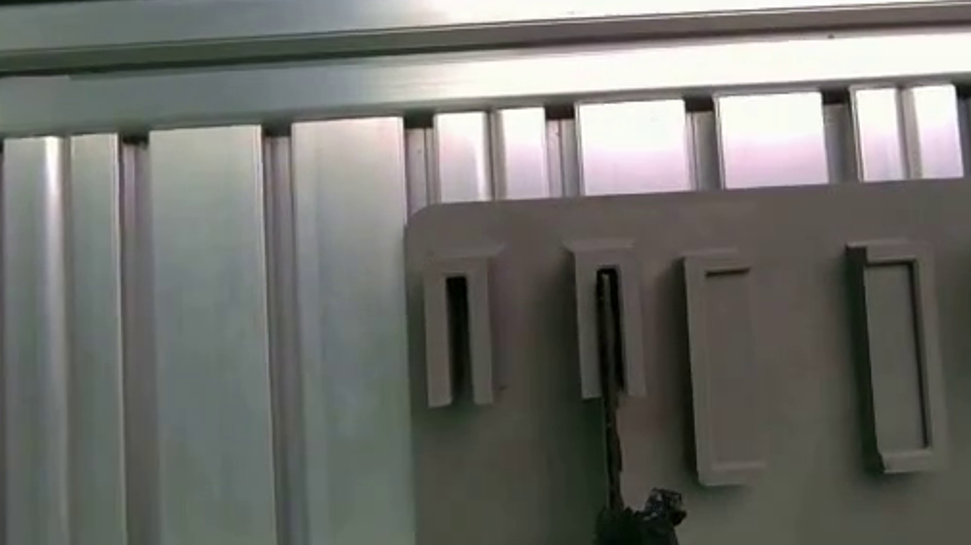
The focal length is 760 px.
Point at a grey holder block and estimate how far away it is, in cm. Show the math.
Location: (891, 271)
Edge pixels: (889, 243), (909, 472)
Size in pixels = √((909 − 889)² + (472 − 243)²) = 230 px
Physical size ≈ 5.9 cm
Distance from the camera = focal length × physical size / size in pixels = 760 × 5.9 / 230 = 19.5 cm
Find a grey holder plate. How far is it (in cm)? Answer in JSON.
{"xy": [852, 432], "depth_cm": 20.4}
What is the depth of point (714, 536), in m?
0.201
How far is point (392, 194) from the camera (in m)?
0.209
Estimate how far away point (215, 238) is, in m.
0.206
